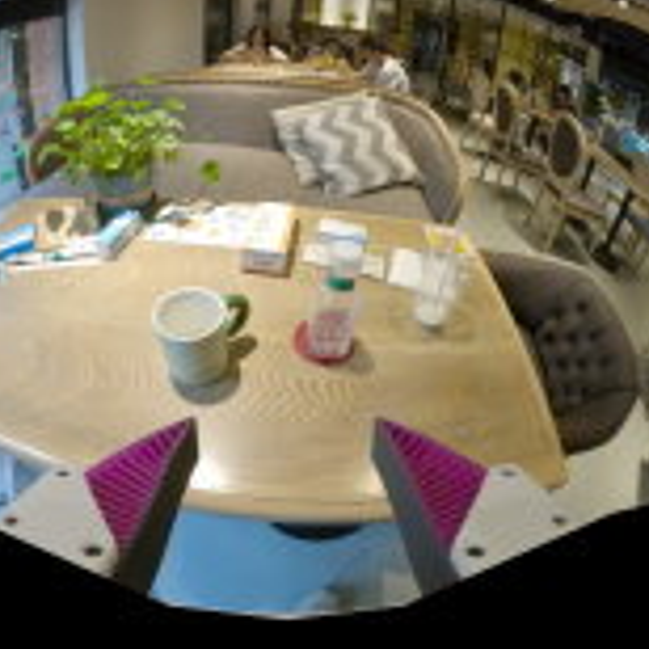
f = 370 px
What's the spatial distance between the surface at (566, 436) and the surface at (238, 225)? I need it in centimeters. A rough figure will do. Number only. 79
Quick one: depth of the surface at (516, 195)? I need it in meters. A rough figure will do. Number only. 2.90
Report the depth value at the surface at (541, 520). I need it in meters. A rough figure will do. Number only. 0.08
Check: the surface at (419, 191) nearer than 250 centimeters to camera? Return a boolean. True
